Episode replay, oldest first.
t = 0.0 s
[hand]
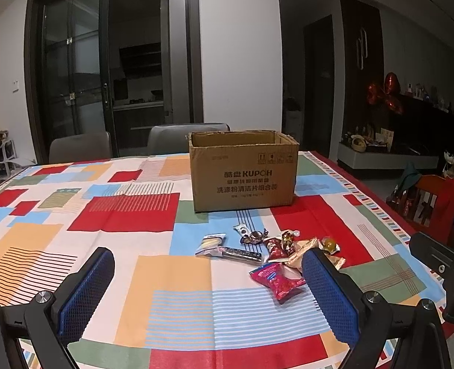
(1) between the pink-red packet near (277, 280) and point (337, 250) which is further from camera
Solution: point (337, 250)
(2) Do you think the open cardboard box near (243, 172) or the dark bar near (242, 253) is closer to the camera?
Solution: dark bar
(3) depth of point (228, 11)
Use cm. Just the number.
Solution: 126.2
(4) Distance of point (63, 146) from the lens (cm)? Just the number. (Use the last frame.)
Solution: 88.3
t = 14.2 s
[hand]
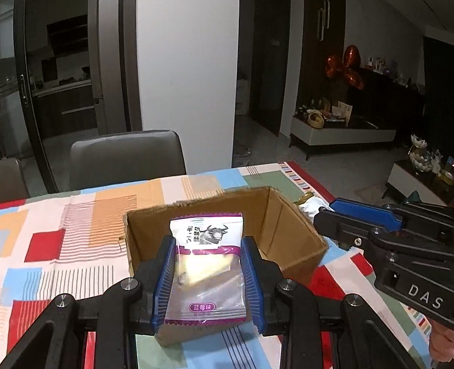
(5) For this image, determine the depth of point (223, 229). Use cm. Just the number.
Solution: 12.4
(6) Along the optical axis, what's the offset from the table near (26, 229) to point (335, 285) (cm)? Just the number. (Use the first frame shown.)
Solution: -31.6
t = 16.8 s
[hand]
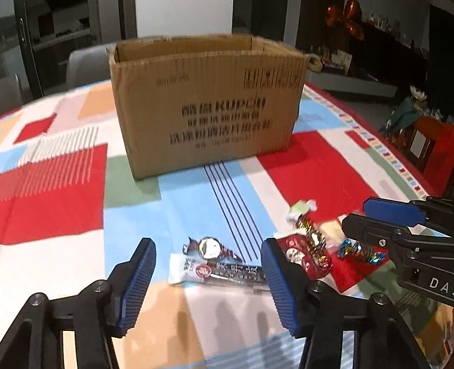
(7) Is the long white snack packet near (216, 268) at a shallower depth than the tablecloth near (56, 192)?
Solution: yes
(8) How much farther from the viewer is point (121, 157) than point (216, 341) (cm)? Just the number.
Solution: 15.1
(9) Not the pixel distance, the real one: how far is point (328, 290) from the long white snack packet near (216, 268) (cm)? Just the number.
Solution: 12.6
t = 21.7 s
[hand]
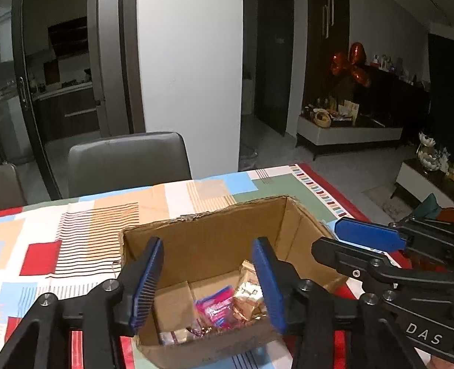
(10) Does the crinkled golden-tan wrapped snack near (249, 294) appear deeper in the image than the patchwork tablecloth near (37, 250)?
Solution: no
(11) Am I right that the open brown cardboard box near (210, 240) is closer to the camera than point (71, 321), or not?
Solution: no
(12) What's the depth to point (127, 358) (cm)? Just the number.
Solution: 22.3
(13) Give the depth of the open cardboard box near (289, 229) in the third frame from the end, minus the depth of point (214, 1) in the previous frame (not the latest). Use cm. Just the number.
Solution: -69.7
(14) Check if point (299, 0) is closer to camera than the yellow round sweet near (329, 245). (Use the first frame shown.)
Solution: no
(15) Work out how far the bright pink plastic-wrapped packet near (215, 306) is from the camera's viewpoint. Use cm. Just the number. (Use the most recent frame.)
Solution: 28.9
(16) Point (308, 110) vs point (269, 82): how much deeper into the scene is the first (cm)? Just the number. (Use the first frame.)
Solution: 192.2
